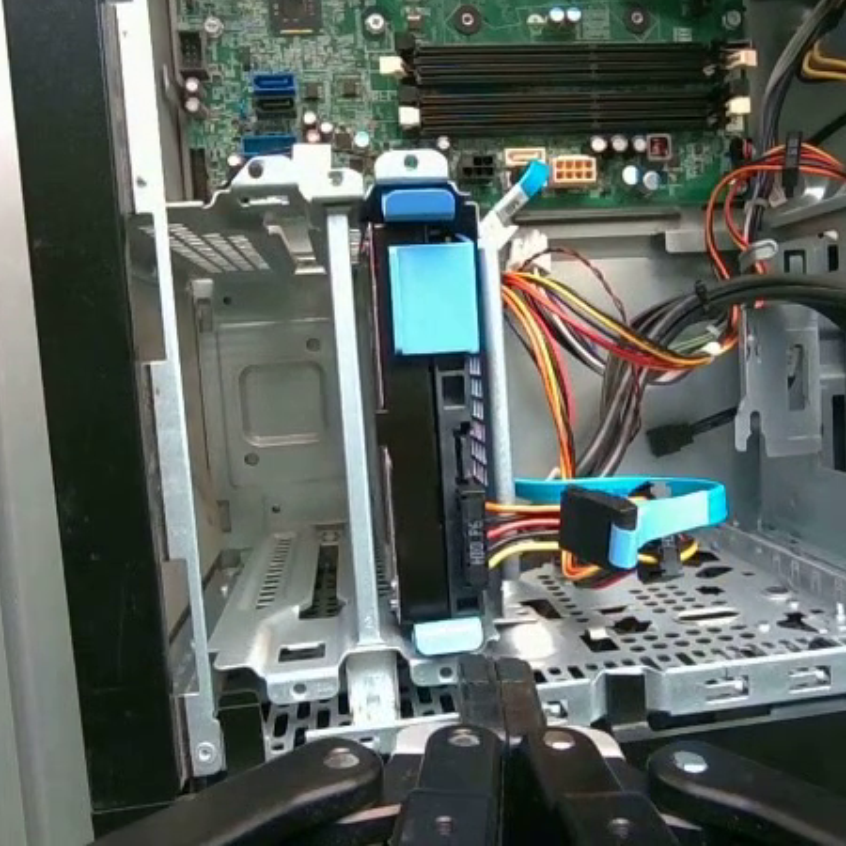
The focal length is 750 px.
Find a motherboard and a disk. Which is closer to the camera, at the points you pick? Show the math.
Motherboard: pixel (553, 78), depth: about 31.1 cm
Disk: pixel (435, 470), depth: about 18.5 cm
Comparison: 18.5 < 31.1
Closer: disk
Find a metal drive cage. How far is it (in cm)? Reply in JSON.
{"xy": [260, 416], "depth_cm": 32.6}
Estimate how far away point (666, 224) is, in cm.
33.8
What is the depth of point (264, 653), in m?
0.19
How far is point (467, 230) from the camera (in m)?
0.19
